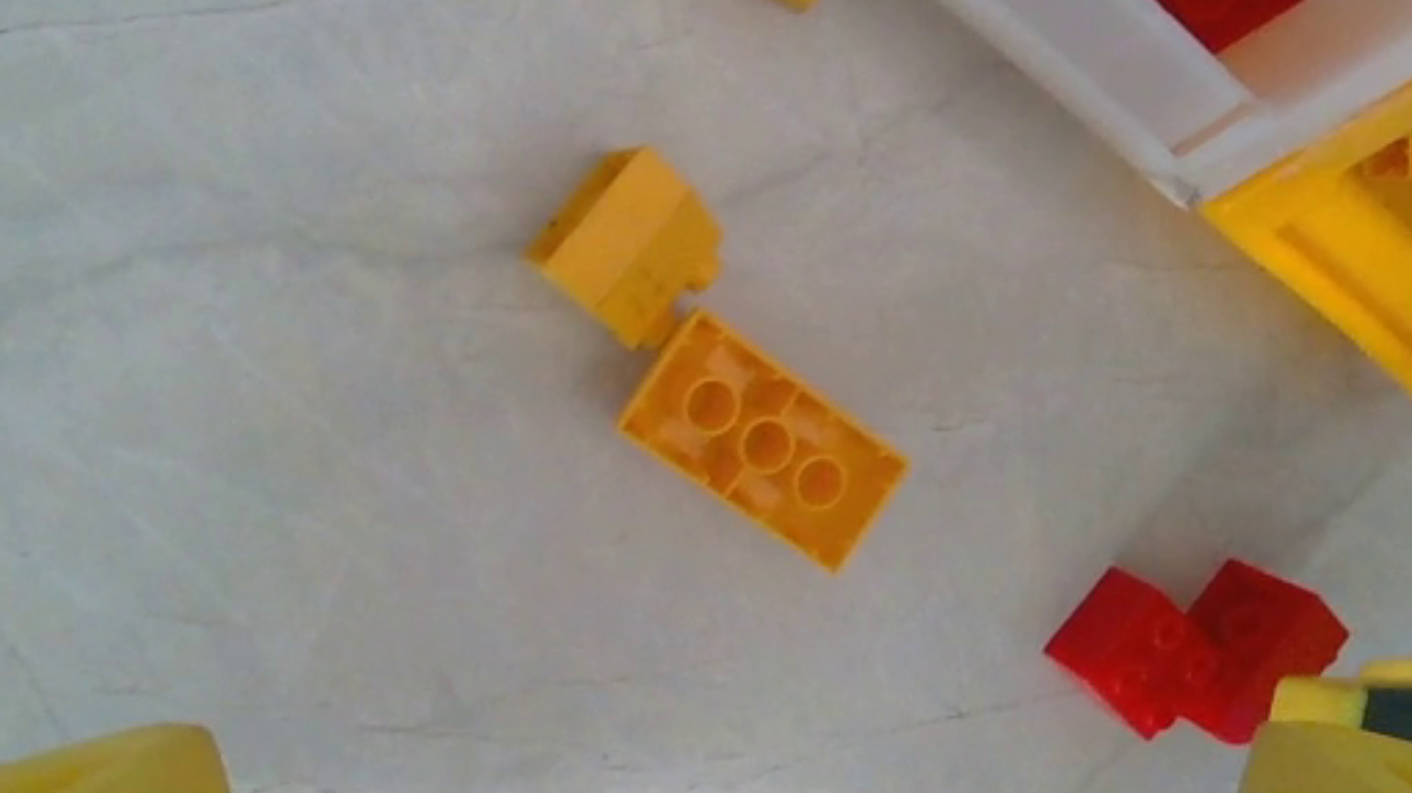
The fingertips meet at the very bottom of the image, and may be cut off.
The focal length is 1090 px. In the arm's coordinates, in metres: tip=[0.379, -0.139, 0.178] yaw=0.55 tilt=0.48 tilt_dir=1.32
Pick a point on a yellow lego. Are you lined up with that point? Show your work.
Yellow lego: at (719, 410)
Where the gripper would land: (475, 449)
Gap right in the image ≈ 0.050 m
Gap up in the image ≈ 0.009 m
Image right, in the arm's axes = (cos(yaw), sin(yaw)) = (cos(0.55), sin(0.55)) = (0.853, 0.523)
Image up, in the arm's axes = (-sin(yaw), cos(yaw)) = (-0.523, 0.853)
Move = gap right × image right + gap up × image up = 0.050 × (0.853, 0.523) + 0.009 × (-0.523, 0.853) = (0.038, 0.034) m
Goal = tip + move = (0.379, -0.139) + (0.038, 0.034) = (0.417, -0.105) m
Length of the move = √(0.038² + 0.034²) = 0.051 m
Lined up (within 0.02 m)? 0.051 ≥ 0.02, so no
